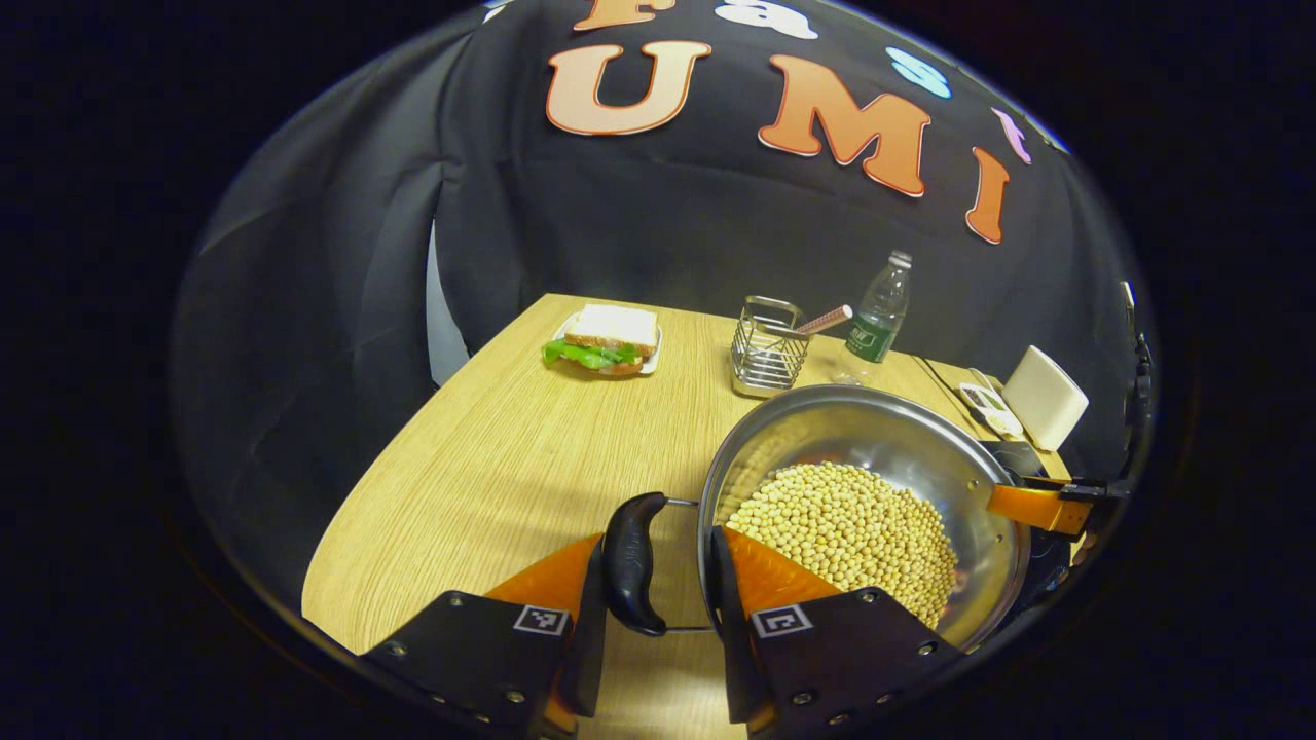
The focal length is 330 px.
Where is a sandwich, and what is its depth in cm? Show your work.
Position in the image: (610, 340)
Edges: (564, 334), (657, 346)
Size in pixels = √((657 − 564)² + (346 − 334)²) = 94 px
Actual size ≈ 10.4 cm
Depth = focal length × actual size / size in pixels = 330 × 10.4 / 94 = 36.5 cm
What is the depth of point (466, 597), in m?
0.062
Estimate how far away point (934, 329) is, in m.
0.550
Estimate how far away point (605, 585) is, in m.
0.092
